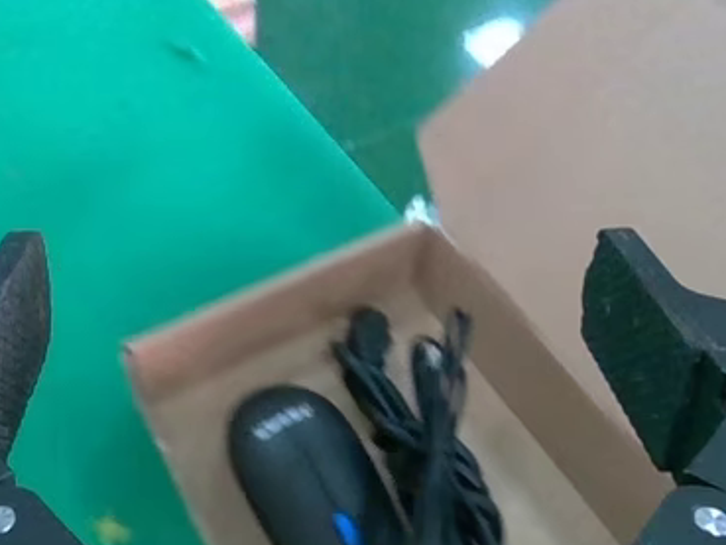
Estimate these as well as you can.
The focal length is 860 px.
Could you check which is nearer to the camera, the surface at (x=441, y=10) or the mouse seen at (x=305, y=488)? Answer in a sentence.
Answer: The nearer one is the mouse seen at (x=305, y=488).
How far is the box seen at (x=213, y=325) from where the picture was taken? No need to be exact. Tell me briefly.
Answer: 17 in.
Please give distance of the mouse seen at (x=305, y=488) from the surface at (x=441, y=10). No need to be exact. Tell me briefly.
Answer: Estimated: 60 in.
